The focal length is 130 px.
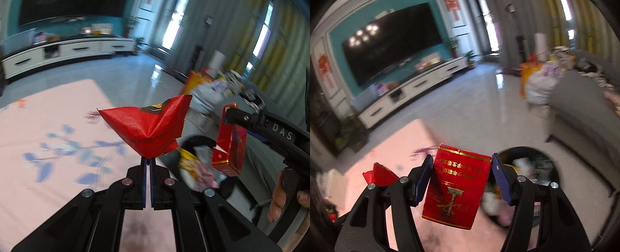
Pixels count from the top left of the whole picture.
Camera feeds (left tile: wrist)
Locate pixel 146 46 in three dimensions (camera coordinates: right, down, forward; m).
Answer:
(-0.160, -1.677, 2.326)

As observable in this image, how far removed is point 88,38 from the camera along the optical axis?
1.264 m

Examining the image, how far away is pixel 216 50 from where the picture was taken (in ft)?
4.991

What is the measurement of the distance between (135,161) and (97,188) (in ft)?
0.344

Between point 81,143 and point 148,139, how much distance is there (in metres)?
0.236

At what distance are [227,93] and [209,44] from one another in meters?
0.982

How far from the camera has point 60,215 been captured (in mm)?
42

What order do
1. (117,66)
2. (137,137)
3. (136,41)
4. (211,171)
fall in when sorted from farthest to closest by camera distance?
1. (136,41)
2. (117,66)
3. (211,171)
4. (137,137)

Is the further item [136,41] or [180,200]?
[136,41]

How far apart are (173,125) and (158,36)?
2.953m

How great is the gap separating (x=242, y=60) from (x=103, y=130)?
1.944 m

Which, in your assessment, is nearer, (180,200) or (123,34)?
(180,200)

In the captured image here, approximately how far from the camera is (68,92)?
35.9 cm

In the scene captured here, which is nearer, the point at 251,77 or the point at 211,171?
the point at 211,171

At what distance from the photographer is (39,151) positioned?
0.201m

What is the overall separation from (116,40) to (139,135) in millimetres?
2064

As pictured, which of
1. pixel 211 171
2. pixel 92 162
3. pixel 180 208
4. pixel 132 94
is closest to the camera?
pixel 180 208

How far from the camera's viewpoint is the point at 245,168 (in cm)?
67.2

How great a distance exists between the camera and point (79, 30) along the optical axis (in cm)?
123.0

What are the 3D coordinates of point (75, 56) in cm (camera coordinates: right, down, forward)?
(-107.6, -94.8, 130.9)

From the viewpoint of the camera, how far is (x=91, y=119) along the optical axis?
316 millimetres

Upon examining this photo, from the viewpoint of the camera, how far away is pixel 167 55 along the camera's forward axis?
210.6cm

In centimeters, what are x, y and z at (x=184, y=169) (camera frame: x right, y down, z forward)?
(9.4, 13.7, 38.3)
